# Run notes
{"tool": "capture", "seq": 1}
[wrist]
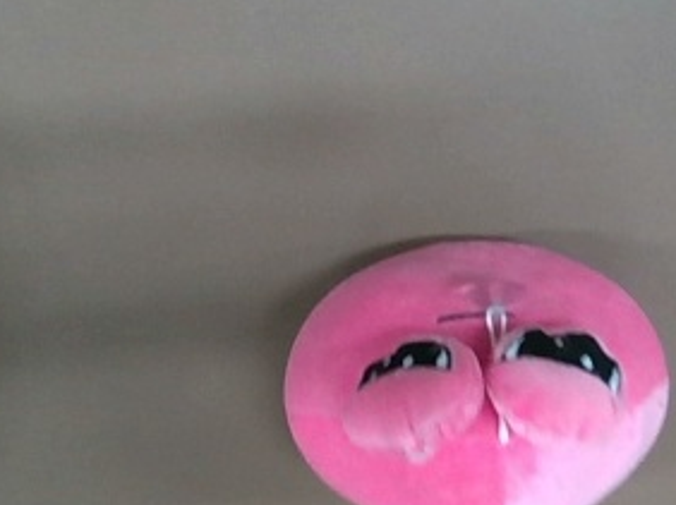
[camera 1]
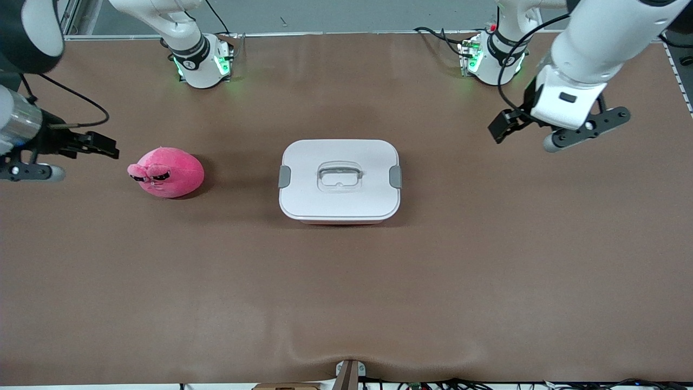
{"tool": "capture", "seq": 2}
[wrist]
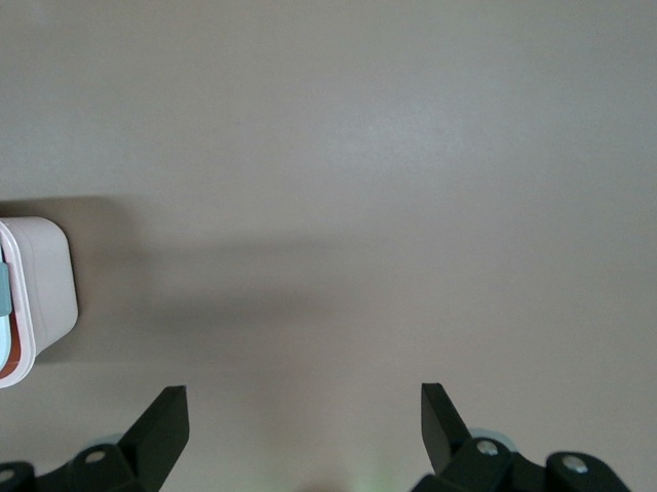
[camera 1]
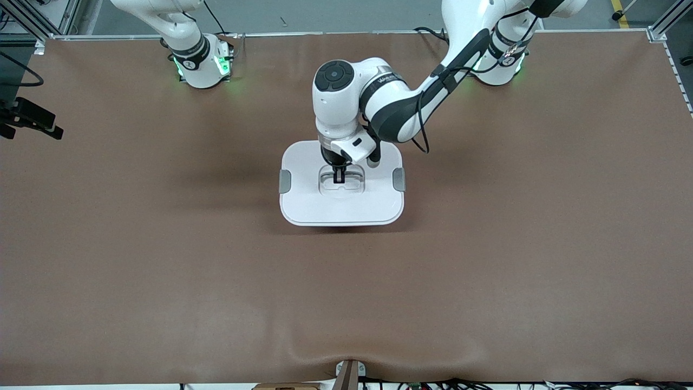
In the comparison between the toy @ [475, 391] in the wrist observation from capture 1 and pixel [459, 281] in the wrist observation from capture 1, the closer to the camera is the toy @ [475, 391] in the wrist observation from capture 1.
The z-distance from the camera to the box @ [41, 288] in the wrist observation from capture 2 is 54 cm.
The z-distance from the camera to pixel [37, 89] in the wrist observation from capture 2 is 59 cm.
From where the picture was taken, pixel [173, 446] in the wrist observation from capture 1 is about 57 cm away.
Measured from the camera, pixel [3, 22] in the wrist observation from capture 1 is 51 cm away.
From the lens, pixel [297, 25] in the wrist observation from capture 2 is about 56 cm away.
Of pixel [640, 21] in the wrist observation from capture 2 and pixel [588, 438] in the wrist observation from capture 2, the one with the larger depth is pixel [588, 438] in the wrist observation from capture 2.
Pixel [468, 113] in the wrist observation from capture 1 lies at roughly 50 cm from the camera.
